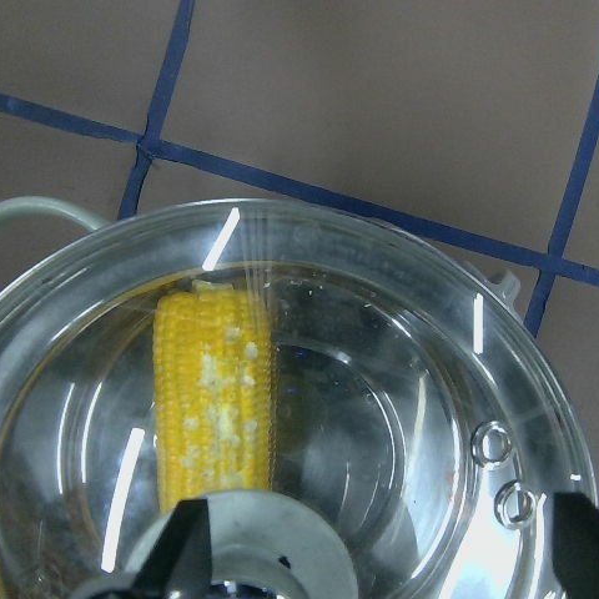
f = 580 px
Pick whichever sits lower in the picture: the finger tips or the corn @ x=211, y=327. The finger tips are lower in the picture.
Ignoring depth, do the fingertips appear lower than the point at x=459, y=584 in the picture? No.
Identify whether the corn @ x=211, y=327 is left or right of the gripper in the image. Confirmed: left.
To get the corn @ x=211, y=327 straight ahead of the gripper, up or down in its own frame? It's up in the gripper's frame.
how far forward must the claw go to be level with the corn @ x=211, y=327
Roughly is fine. Approximately 6 centimeters.
